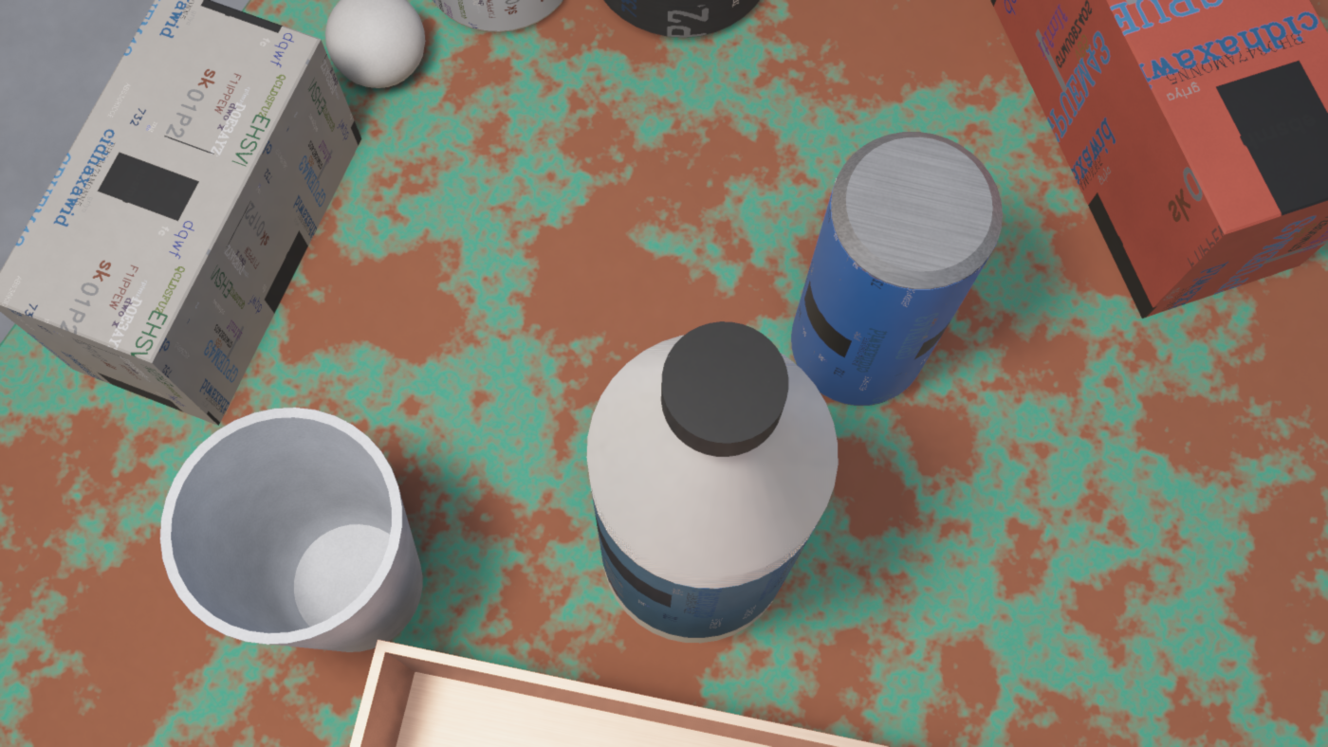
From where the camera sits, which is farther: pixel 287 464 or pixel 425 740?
pixel 425 740

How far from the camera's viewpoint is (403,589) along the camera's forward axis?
468 mm

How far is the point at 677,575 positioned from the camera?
392mm

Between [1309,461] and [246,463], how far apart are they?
1.297 feet

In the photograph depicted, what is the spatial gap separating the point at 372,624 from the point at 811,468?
165 mm

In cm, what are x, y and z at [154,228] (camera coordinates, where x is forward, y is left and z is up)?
(48.7, 17.5, 5.0)

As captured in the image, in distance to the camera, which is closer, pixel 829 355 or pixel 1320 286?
pixel 829 355

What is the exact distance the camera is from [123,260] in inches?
19.03

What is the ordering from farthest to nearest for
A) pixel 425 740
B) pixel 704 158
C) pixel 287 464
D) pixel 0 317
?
pixel 0 317, pixel 704 158, pixel 425 740, pixel 287 464

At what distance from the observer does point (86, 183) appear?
0.492 m

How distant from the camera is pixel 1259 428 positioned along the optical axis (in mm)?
553

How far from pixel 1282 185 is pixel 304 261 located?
1.206 feet

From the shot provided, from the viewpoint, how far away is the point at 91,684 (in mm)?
518

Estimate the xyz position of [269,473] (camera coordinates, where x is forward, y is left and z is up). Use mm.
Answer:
(466, 130, -33)

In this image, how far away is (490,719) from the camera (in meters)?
0.513

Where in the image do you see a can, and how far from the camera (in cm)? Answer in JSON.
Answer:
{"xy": [893, 264], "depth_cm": 42.8}

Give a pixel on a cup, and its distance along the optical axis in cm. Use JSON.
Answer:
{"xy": [292, 535], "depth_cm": 51.2}

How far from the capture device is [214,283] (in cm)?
49.8

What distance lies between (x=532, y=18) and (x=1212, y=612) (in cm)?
35.9
